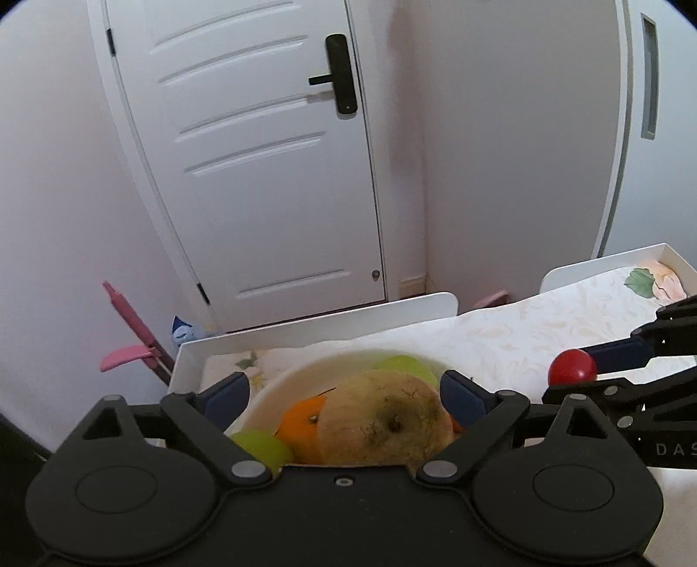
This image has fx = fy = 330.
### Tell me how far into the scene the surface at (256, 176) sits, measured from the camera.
1.024 m.

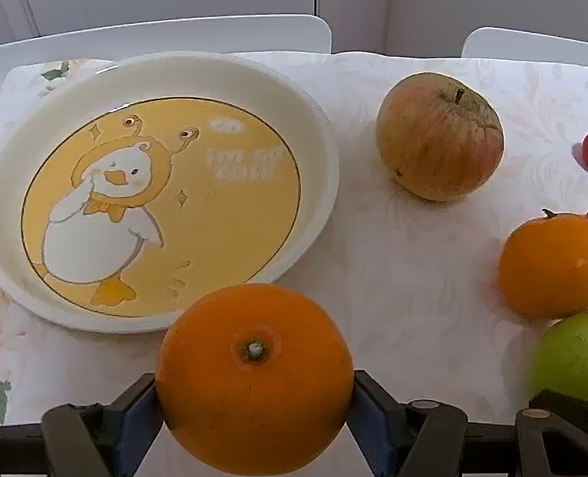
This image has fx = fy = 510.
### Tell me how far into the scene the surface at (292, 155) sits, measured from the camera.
0.294 m.

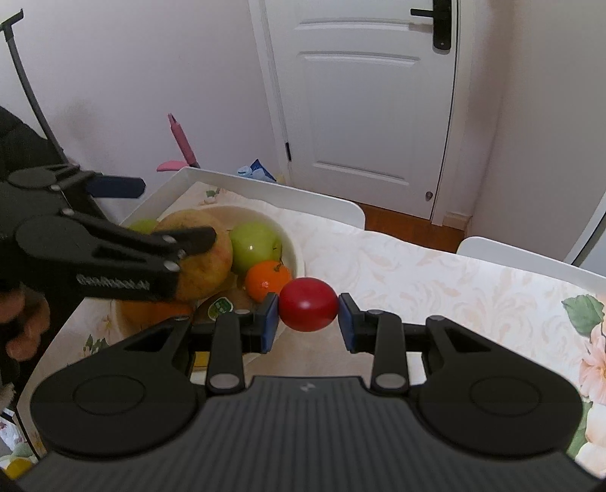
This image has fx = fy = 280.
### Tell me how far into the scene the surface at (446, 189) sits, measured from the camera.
1.150 m.

